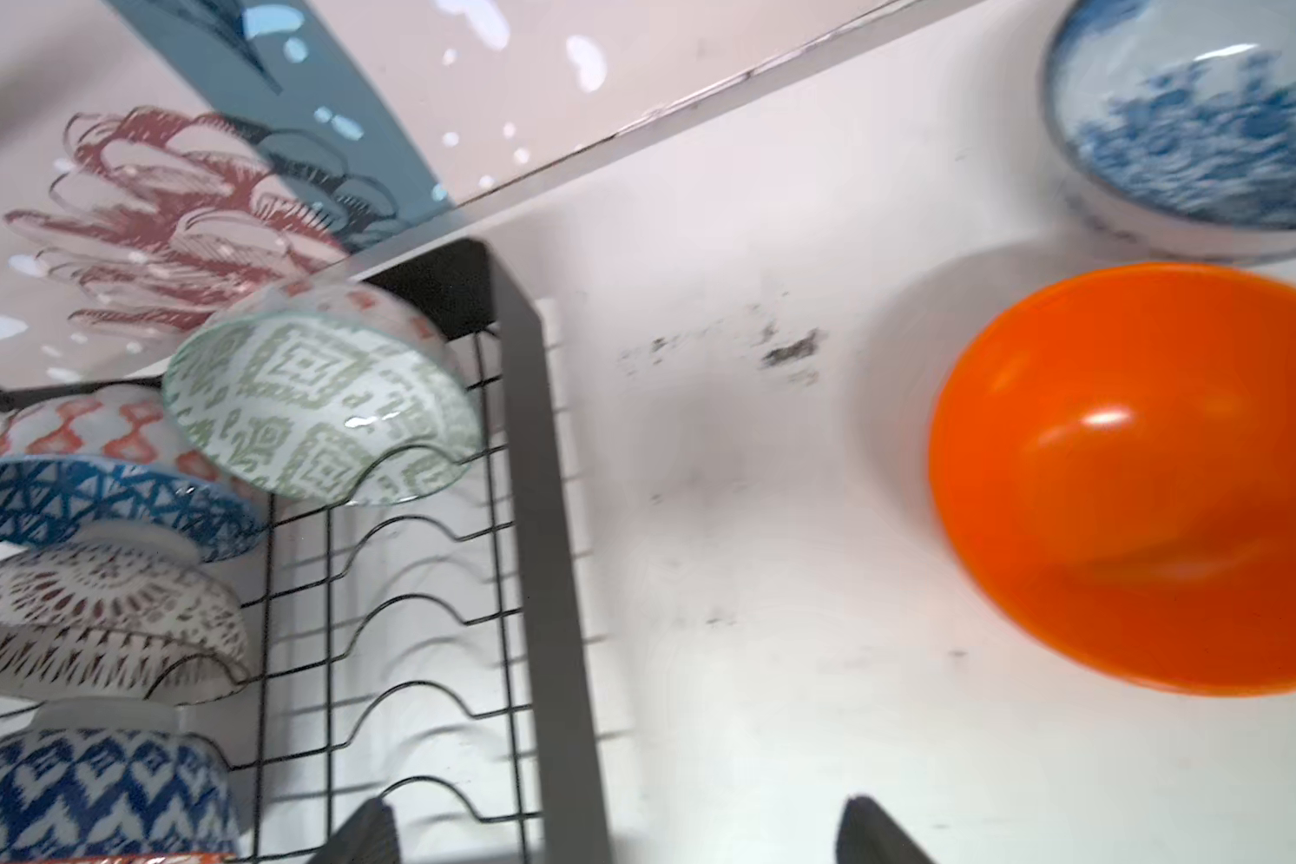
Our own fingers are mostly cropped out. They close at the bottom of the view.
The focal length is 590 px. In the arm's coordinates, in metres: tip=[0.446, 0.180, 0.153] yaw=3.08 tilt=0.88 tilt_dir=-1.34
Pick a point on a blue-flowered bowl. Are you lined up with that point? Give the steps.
Blue-flowered bowl: at (1249, 107)
Where the gripper would land if lowered vertically: (743, 775)
Offset right in the picture: about 0.202 m
Offset up in the picture: about 0.215 m
Picture right, in the arm's axes = (cos(yaw), sin(yaw)) = (cos(3.08), sin(3.08)) = (-0.998, 0.062)
Picture up, in the arm's axes = (-sin(yaw), cos(yaw)) = (-0.062, -0.998)
Move = offset right * picture right + offset up * picture up = 0.202 * (-0.998, 0.062) + 0.215 * (-0.062, -0.998) = (-0.215, -0.202) m
Target = tip + move = (0.446, 0.180) + (-0.215, -0.202) = (0.231, -0.022) m
Length of the move = sqrt((-0.215)^2 + (-0.202)^2) = 0.295 m
Lined up (within 0.02 m)? 0.295 >= 0.02, so no
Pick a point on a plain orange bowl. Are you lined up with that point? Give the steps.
Plain orange bowl: at (1191, 451)
Where the gripper would land if lowered vertically: (743, 775)
Offset right in the picture: about 0.151 m
Offset up in the picture: about 0.092 m
Picture right, in the arm's axes = (cos(yaw), sin(yaw)) = (cos(3.08), sin(3.08)) = (-0.998, 0.062)
Picture up, in the arm's axes = (-sin(yaw), cos(yaw)) = (-0.062, -0.998)
Move = offset right * picture right + offset up * picture up = 0.151 * (-0.998, 0.062) + 0.092 * (-0.062, -0.998) = (-0.156, -0.082) m
Target = tip + move = (0.446, 0.180) + (-0.156, -0.082) = (0.290, 0.098) m
Length of the move = sqrt((-0.156)^2 + (-0.082)^2) = 0.176 m
Lined up (within 0.02 m)? 0.176 >= 0.02, so no
